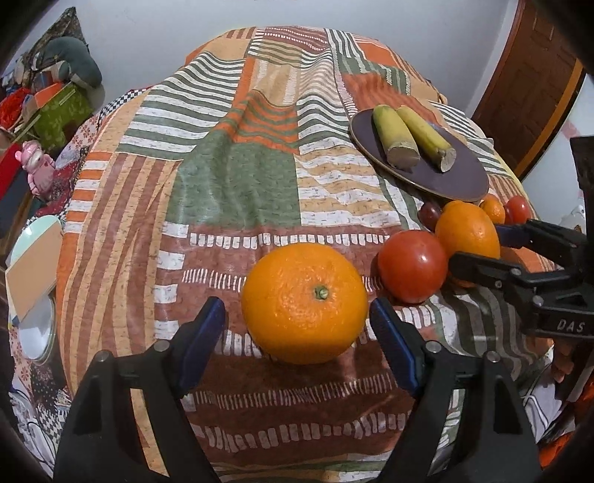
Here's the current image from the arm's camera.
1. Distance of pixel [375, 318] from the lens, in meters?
Depth: 0.101 meters.
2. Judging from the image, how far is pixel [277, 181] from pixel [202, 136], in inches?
About 5.0 inches apart.
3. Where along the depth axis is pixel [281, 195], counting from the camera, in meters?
Roughly 0.176 meters from the viewpoint.
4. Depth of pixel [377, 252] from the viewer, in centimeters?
Roughly 15.9 centimeters.
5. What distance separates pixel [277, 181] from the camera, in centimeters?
18.4 centimeters, roughly.
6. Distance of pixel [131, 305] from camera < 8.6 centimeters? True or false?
False.
